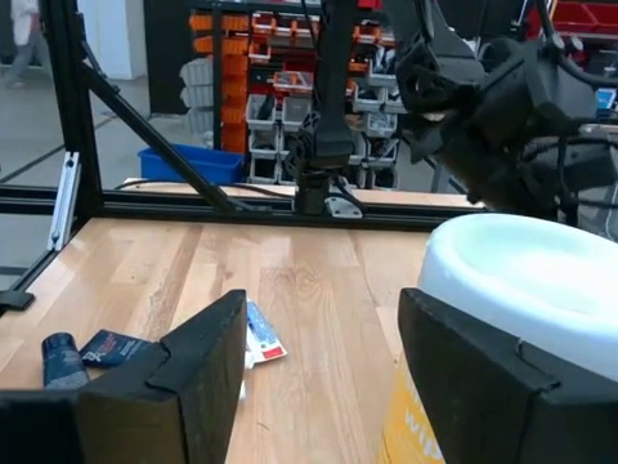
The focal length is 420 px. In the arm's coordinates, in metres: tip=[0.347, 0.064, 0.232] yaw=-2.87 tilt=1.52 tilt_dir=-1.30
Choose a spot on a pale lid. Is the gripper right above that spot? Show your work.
Pale lid: pixel (537, 309)
Spot straight below the gripper: below the image
Offset right in the image ≈ 0.090 m
Offset up in the image ≈ 0.043 m
Image right, in the arm's axes = (cos(yaw), sin(yaw)) = (cos(-2.87), sin(-2.87)) = (-0.963, -0.268)
Image up, in the arm's axes = (-sin(yaw), cos(yaw)) = (0.268, -0.963)
Move = offset right × image right + offset up × image up = 0.090 × (-0.963, -0.268) + 0.043 × (0.268, -0.963) = (-0.075, -0.066) m
Goal = tip + move = (0.347, 0.064) + (-0.075, -0.066) = (0.272, -0.002) m
Length of the move = √((-0.075)² + (-0.066)²) = 0.100 m
Lined up (within 0.02 m)? 0.100 ≥ 0.02, so no
